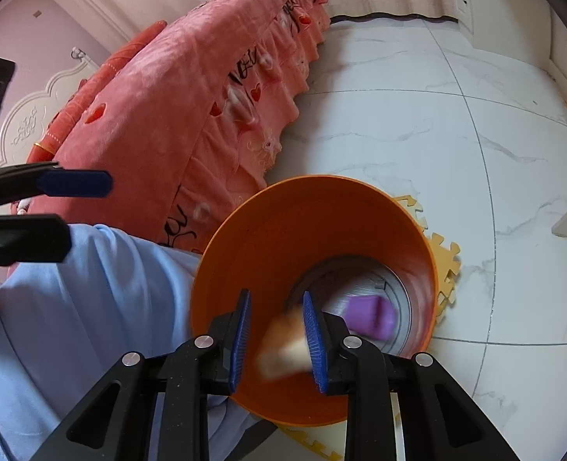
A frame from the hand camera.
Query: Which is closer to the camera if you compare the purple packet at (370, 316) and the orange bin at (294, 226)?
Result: the orange bin
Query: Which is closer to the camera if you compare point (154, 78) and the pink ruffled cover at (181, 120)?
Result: point (154, 78)
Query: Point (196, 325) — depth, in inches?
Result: 8.1 inches
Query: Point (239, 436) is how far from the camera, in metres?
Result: 0.274 metres
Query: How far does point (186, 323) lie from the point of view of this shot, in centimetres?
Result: 23.2 centimetres
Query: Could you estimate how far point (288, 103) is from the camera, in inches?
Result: 25.8 inches
